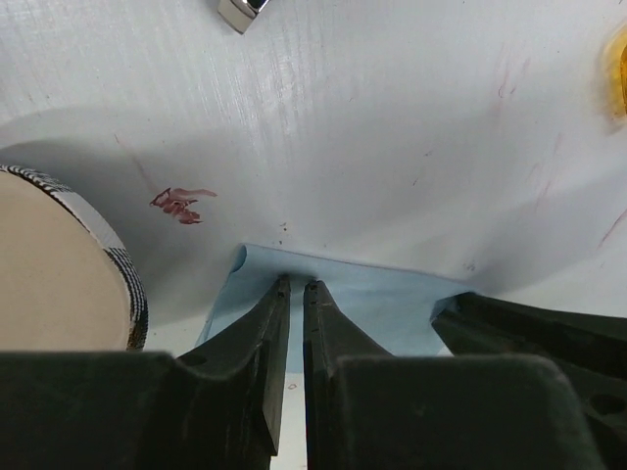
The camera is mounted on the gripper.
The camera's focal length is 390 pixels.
the light-blue cloth located at 390,303 range from camera (m):
0.181
fingertip-to-light-blue cloth located at 390,303 lateral offset (m; positive means right):
0.041
